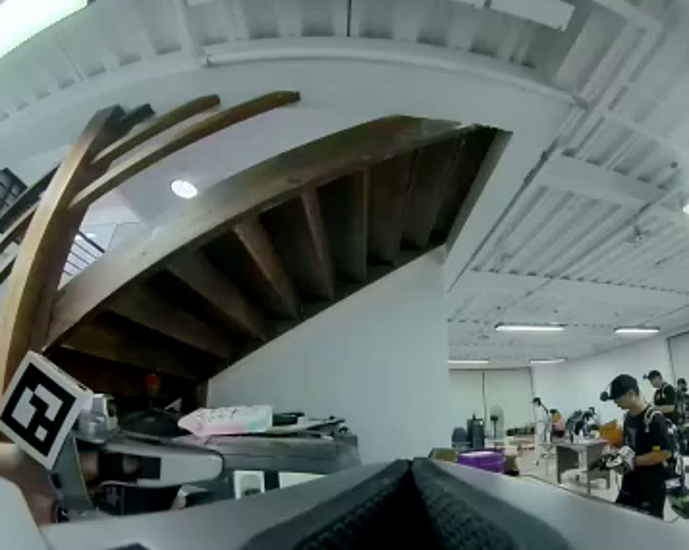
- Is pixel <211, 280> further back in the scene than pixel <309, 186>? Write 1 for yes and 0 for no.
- 1
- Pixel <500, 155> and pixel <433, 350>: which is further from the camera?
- Farther: pixel <433, 350>
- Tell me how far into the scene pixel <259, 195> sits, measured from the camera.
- Around 103.4 centimetres.
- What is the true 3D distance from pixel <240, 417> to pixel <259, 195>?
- About 72.6 centimetres apart.
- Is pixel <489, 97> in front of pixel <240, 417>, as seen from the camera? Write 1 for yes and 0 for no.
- 0
